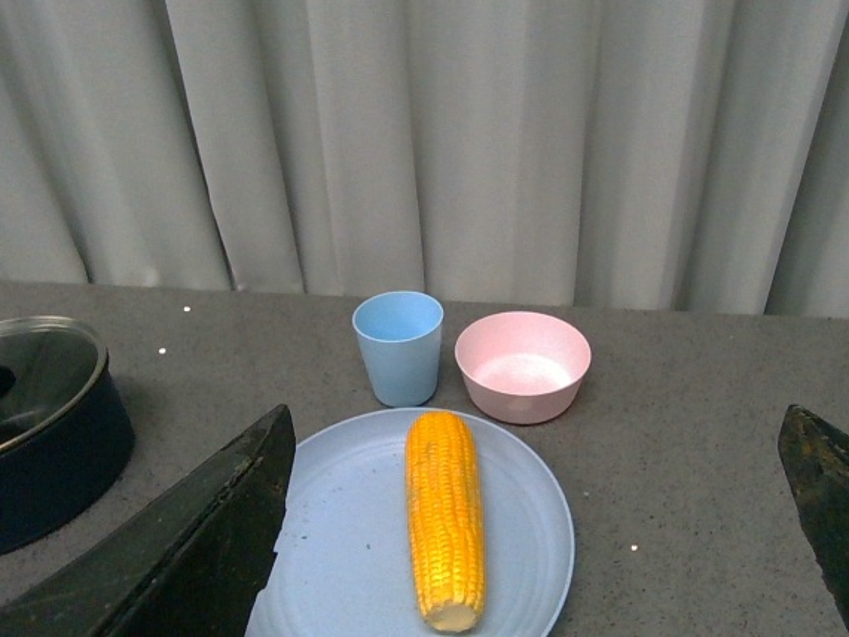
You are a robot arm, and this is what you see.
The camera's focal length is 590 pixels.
**Question:** What is the Euclidean distance from the gripper fingertips to the plate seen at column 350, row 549? Use mm.
**Answer:** 355 mm

**Question:** How far is it from the fingertips to the corn? Use mm.
**Answer:** 301 mm

